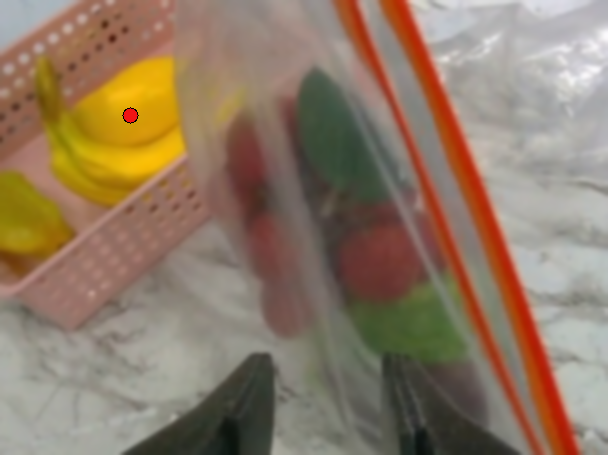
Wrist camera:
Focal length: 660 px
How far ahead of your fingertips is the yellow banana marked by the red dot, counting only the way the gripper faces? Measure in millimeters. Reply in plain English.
357 millimetres forward.
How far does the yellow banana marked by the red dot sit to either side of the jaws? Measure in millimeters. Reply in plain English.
Probably 168 millimetres left.
